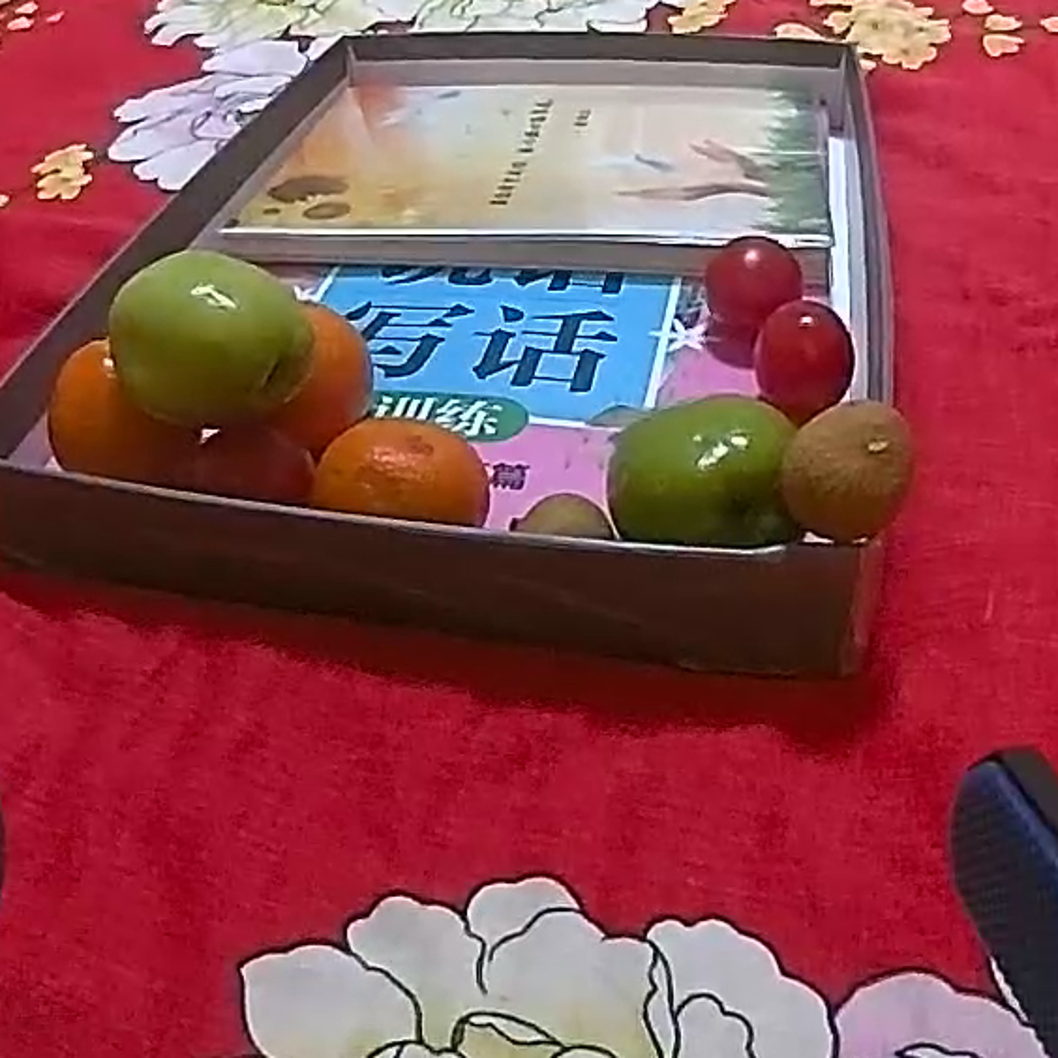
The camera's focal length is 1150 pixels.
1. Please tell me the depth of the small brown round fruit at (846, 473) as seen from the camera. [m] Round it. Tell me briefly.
Depth: 0.21m.
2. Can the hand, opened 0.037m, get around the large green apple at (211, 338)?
no
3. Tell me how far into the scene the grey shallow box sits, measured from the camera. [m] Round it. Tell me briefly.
About 0.23m.
